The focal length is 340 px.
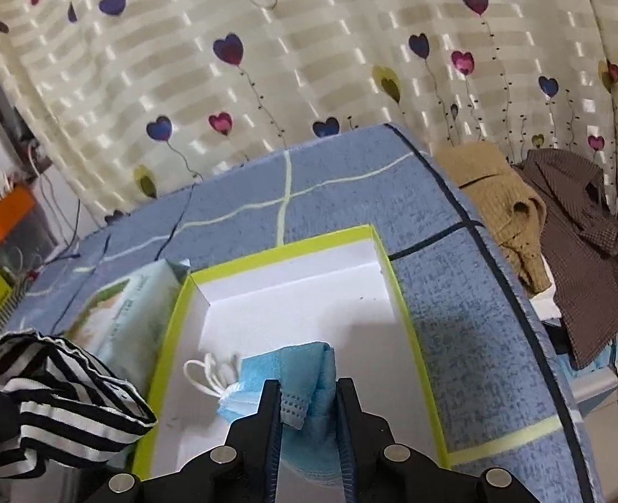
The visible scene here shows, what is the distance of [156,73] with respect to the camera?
1.596 ft

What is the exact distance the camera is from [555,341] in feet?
1.366

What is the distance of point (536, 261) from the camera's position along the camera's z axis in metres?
0.355

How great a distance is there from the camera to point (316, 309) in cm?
23.3

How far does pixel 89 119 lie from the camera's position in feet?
1.685

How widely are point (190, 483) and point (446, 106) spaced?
0.644 metres

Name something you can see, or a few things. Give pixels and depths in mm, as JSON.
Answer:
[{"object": "tan garment", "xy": [502, 195], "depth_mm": 381}, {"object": "brown checked shirt", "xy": [583, 238], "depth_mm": 445}]

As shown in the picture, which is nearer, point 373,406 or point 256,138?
point 373,406

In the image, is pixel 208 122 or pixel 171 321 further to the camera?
pixel 208 122

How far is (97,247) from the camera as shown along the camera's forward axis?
0.520 m

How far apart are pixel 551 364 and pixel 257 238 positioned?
0.280 m

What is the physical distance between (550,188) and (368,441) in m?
0.674

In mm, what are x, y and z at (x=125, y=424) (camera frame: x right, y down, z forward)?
(-69, 62, 98)

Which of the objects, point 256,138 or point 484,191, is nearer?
point 484,191

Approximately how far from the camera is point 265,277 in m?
0.261

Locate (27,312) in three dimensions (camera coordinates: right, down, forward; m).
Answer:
(-0.524, 0.089, 0.450)

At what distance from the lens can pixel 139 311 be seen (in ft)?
0.673

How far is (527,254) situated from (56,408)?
46.0 cm
